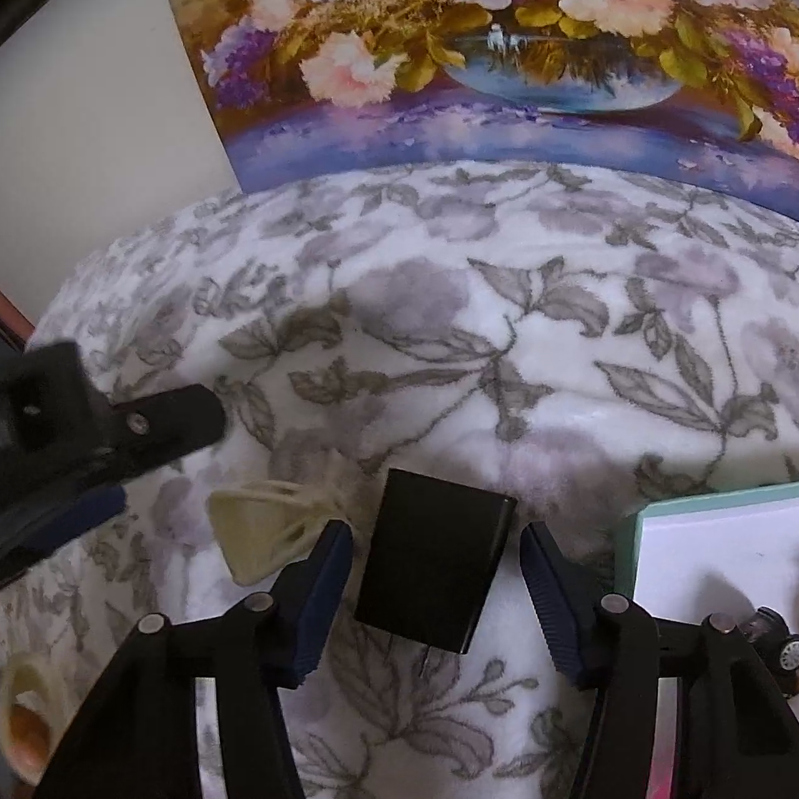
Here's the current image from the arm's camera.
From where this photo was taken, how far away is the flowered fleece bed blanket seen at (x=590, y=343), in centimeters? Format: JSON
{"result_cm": 15.9}
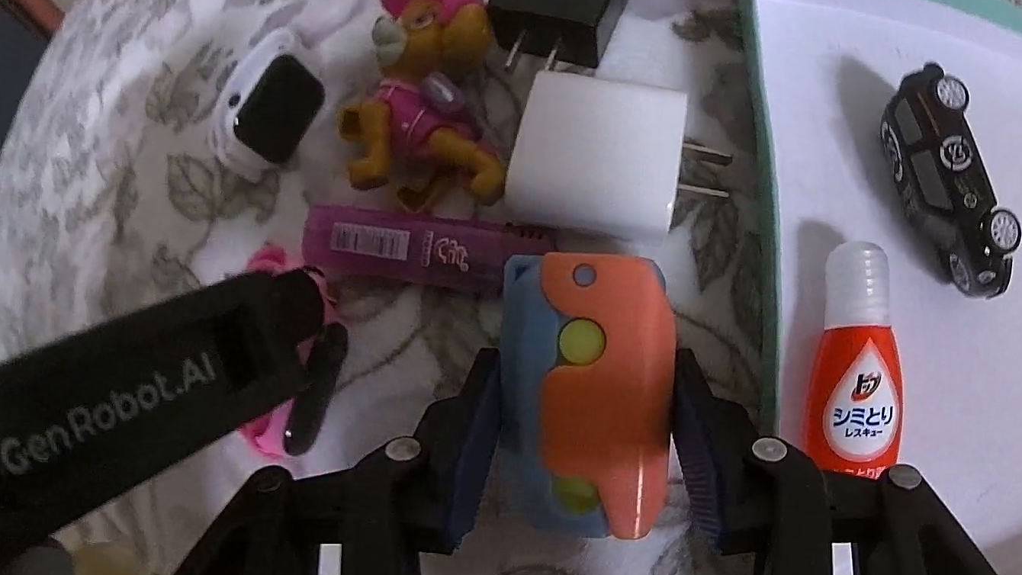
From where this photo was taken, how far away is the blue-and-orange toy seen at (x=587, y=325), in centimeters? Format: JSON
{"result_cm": 10.1}
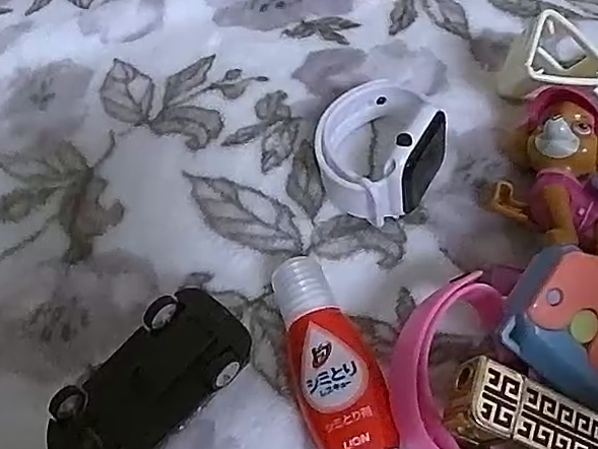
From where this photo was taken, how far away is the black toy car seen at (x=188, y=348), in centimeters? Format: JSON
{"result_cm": 18.9}
